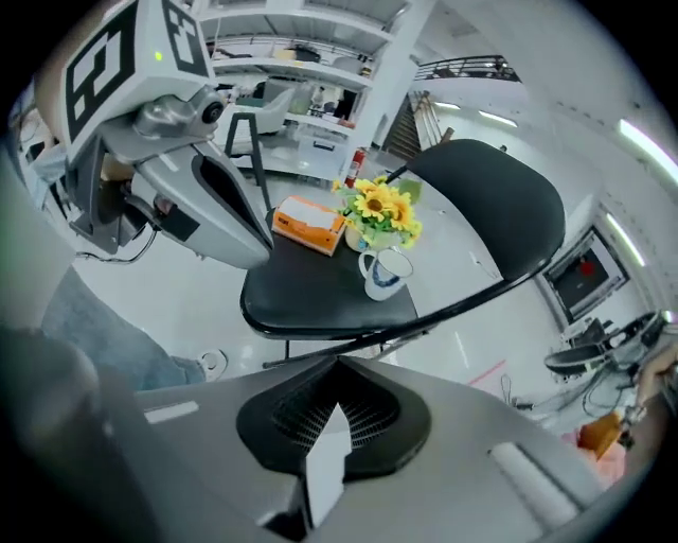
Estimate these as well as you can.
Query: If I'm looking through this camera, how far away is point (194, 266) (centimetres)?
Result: It's roughly 65.4 centimetres from the lens.
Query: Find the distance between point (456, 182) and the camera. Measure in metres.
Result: I'd say 0.276 metres.
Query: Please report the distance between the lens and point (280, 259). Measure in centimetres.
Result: 33.6 centimetres, roughly.
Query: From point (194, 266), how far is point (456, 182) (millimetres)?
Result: Around 1077 millimetres.
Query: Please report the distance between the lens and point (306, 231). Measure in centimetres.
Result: The camera is 33.6 centimetres from point (306, 231).
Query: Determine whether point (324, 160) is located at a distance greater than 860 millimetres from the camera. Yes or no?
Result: yes
